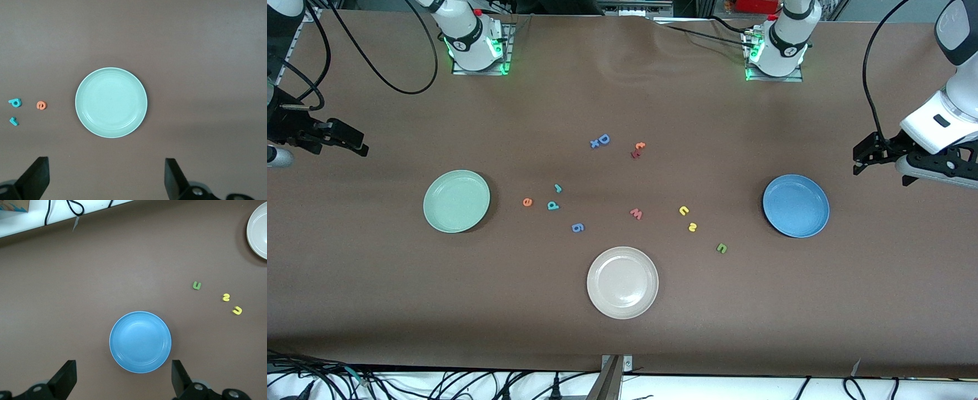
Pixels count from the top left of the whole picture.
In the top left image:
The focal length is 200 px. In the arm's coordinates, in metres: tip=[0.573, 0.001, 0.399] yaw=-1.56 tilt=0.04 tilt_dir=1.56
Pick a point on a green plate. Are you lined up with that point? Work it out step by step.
Green plate: pixel (111, 102)
Going straight down, the gripper lands at: (123, 95)
Offset right in the image ≈ -0.034 m
Offset up in the image ≈ -0.019 m
Image right, in the arm's axes = (cos(yaw), sin(yaw)) = (cos(-1.56), sin(-1.56)) = (0.011, -1.000)
Image up, in the arm's axes = (-sin(yaw), cos(yaw)) = (1.000, 0.011)
Move = offset right × image right + offset up × image up = -0.034 × (0.011, -1.000) + (-0.019) × (1.000, 0.011) = (-0.019, 0.034) m
Target = tip + move = (0.573, 0.001) + (-0.019, 0.034) = (0.554, 0.035) m
Length of the move = √((-0.019)² + 0.034²) = 0.039 m
Lined up (within 0.02 m)? 0.039 ≥ 0.02, so no
